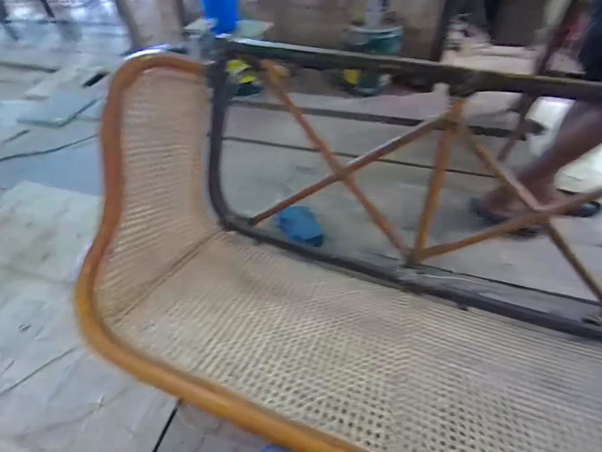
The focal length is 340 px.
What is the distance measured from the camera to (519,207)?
103.7cm

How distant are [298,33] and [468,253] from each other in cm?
171.8

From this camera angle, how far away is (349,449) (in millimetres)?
466

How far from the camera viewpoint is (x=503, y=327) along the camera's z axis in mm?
752

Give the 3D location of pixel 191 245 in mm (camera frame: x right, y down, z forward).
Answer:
(-249, 44, 779)

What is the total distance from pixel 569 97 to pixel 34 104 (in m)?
2.577

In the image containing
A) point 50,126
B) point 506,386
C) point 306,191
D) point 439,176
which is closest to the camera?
point 506,386

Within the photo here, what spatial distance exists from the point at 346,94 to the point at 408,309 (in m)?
1.638

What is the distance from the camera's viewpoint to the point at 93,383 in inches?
36.03

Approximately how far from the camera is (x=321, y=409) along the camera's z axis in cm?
50.7

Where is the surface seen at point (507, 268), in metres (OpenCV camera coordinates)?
(0.727, 0.148, 1.208)

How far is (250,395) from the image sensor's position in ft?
1.688

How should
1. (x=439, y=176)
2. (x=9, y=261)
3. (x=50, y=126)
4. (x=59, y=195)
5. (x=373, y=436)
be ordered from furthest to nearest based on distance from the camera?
1. (x=50, y=126)
2. (x=59, y=195)
3. (x=9, y=261)
4. (x=439, y=176)
5. (x=373, y=436)

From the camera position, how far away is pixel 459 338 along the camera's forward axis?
2.201 feet

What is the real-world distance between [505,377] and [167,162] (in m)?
0.784

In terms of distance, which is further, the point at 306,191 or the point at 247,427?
the point at 306,191

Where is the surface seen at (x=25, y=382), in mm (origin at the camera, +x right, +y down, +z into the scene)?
(-733, 415, 915)

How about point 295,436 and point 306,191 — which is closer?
point 295,436

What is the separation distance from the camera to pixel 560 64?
42.74 inches

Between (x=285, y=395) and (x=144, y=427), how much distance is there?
53.3cm

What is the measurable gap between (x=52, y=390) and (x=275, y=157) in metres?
0.922

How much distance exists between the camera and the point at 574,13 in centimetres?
105.8

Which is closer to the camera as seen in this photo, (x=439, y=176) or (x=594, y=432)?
(x=594, y=432)
